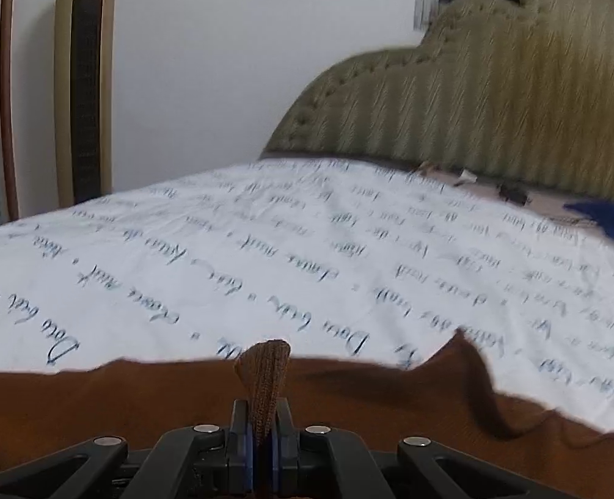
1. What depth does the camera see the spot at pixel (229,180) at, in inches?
26.4 in
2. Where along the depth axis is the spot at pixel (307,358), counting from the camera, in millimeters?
284 mm
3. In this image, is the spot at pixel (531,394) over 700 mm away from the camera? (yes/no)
no
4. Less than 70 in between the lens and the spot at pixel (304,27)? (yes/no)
yes
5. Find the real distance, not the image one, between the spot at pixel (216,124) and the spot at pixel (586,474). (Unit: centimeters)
113.9 cm
